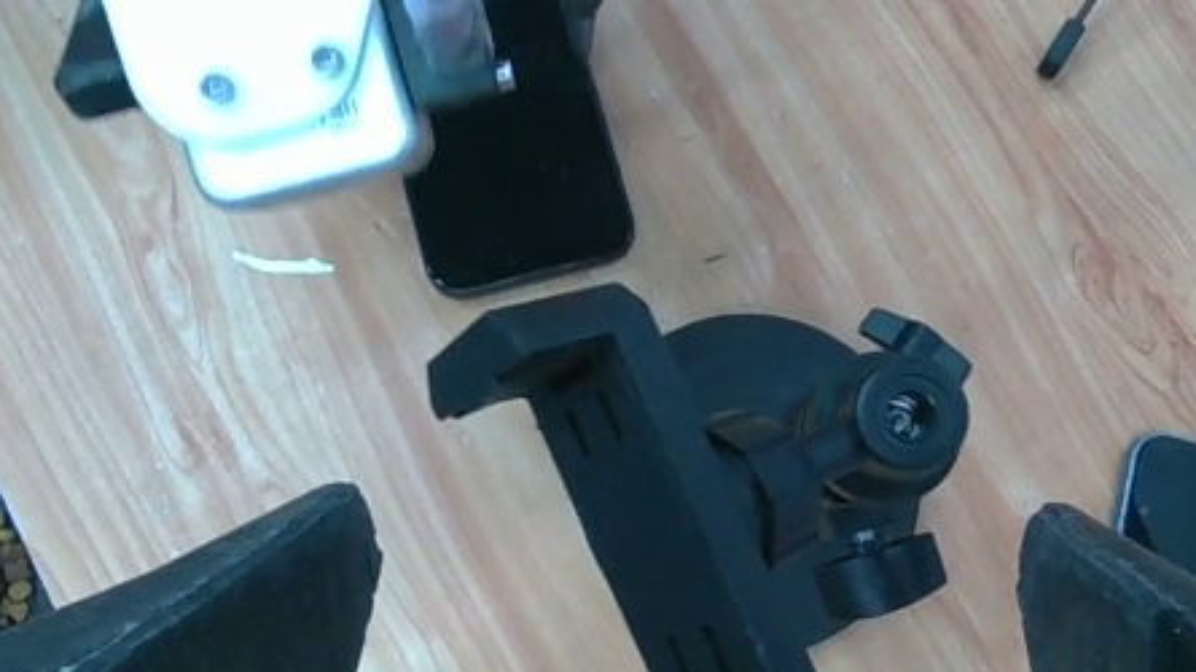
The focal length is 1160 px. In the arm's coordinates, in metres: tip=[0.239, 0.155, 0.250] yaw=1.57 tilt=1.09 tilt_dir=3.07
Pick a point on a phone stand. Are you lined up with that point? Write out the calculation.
Phone stand: pixel (753, 442)
Where the gripper would land if lowered vertically: (685, 526)
Error right in the image ~ 0.011 m
Error up in the image ~ 0.013 m
Image right, in the arm's axes = (cos(yaw), sin(yaw)) = (cos(1.57), sin(1.57)) = (0.001, 1.000)
Image up, in the arm's axes = (-sin(yaw), cos(yaw)) = (-1.000, 0.001)
Move = error right * image right + error up * image up = 0.011 * (0.001, 1.000) + 0.013 * (-1.000, 0.001) = (-0.013, 0.011) m
New position = tip + move = (0.239, 0.155) + (-0.013, 0.011) = (0.226, 0.166) m
Distance to move = sqrt((-0.013)**2 + 0.011**2) = 0.017 m
Lined up (within 0.02 m)? 0.017 < 0.02, so yes
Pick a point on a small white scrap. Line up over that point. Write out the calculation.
Small white scrap: pixel (262, 264)
Where the gripper would land if lowered vertically: (685, 526)
Error right in the image ~ -0.124 m
Error up in the image ~ 0.104 m
Image right, in the arm's axes = (cos(yaw), sin(yaw)) = (cos(1.57), sin(1.57)) = (0.001, 1.000)
Image up, in the arm's axes = (-sin(yaw), cos(yaw)) = (-1.000, 0.001)
Move = error right * image right + error up * image up = -0.124 * (0.001, 1.000) + 0.104 * (-1.000, 0.001) = (-0.104, -0.124) m
New position = tip + move = (0.239, 0.155) + (-0.104, -0.124) = (0.135, 0.031) m
Distance to move = sqrt((-0.104)**2 + (-0.124)**2) = 0.162 m
Lined up already (within 0.02 m)? 0.162 >= 0.02, so no
